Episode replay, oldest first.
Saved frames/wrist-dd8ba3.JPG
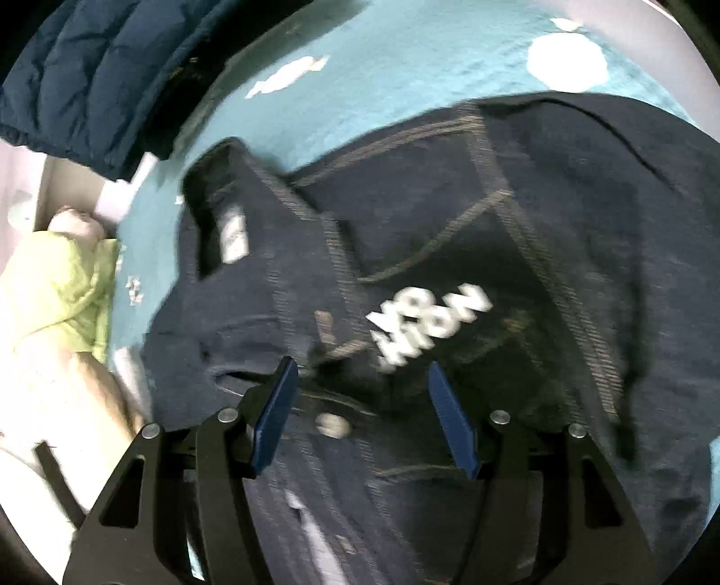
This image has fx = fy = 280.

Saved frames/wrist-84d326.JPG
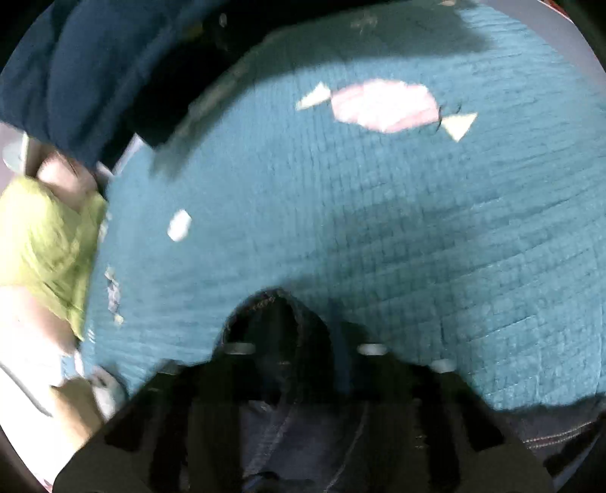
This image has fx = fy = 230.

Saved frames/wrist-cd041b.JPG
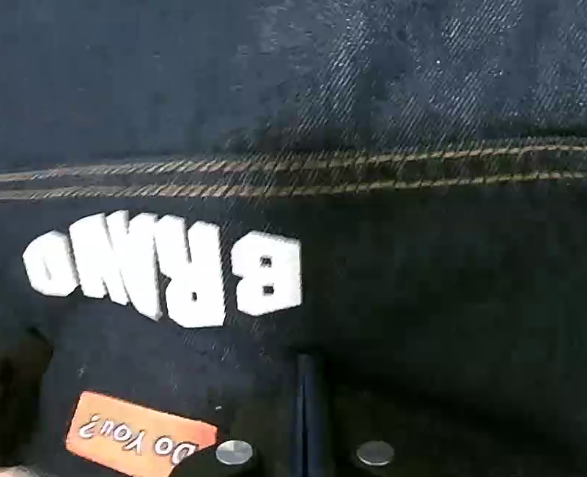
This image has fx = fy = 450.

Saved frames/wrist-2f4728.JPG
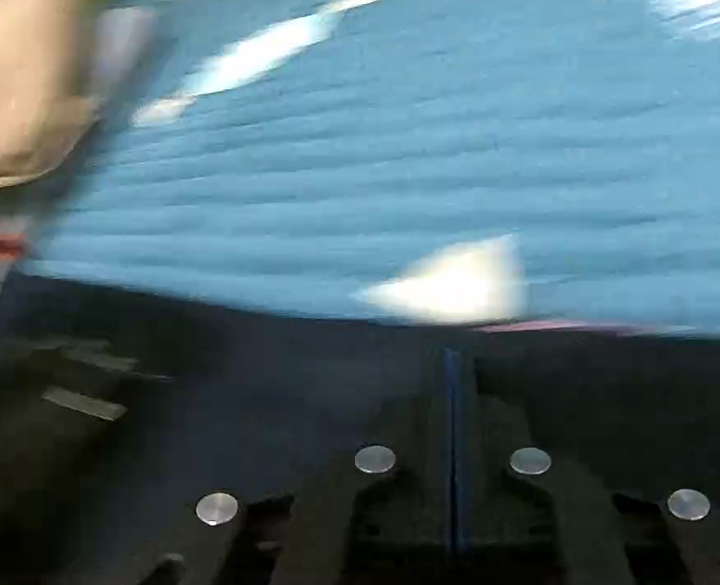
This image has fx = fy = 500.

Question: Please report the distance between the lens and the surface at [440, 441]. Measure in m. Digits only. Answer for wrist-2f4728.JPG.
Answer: 0.090

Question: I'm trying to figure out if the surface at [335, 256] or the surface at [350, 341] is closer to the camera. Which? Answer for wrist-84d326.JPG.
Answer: surface at [350, 341]

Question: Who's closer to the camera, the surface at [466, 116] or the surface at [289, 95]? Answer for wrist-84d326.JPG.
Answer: surface at [466, 116]

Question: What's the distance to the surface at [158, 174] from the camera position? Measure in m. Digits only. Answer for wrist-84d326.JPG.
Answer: 0.406

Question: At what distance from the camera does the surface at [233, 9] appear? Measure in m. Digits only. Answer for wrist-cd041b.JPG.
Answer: 0.126

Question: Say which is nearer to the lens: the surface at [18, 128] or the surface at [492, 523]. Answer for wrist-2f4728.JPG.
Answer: surface at [492, 523]

